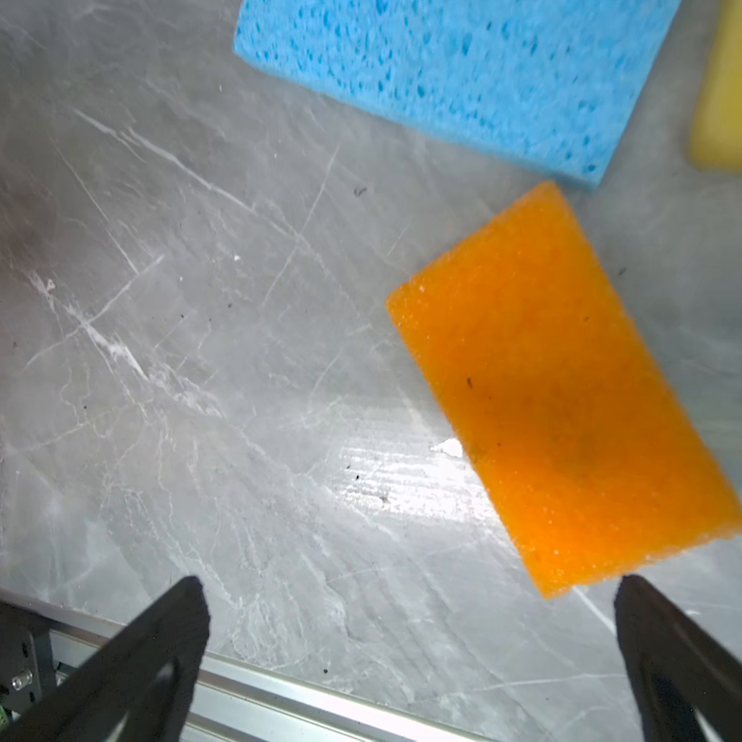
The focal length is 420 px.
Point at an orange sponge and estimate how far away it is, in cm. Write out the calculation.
Location: (564, 392)
Edges: (468, 458), (650, 353)
Apparent span = sqrt((650 - 468)^2 + (458 - 353)^2) = 210 px
Physical span: about 6.7 cm
Depth = focal length * physical span / apparent span = 420 * 6.7 / 210 = 13.4 cm
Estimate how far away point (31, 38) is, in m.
0.225
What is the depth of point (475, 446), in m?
0.149
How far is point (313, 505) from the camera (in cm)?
19.9
